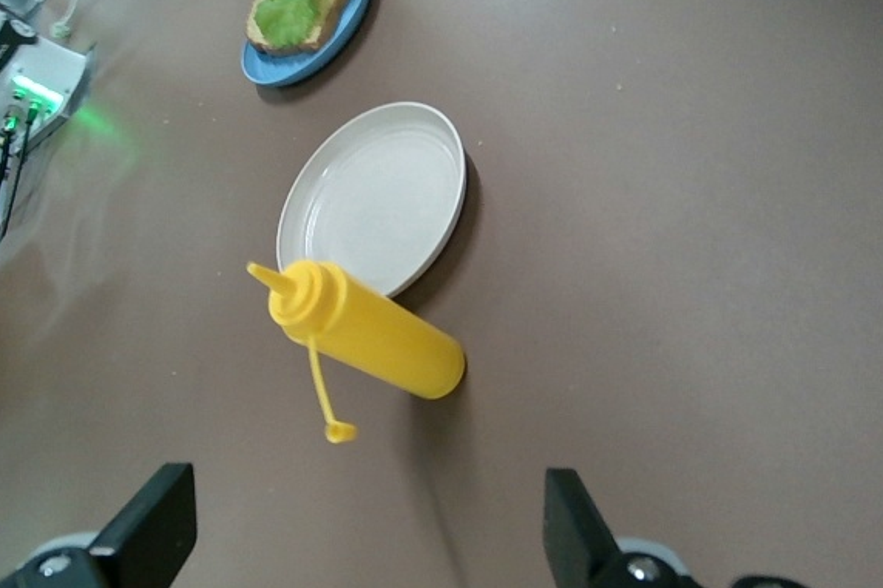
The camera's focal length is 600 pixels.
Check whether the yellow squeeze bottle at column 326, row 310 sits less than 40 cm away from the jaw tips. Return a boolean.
True
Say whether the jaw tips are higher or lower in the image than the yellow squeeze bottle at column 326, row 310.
Lower
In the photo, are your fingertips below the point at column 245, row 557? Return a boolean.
False
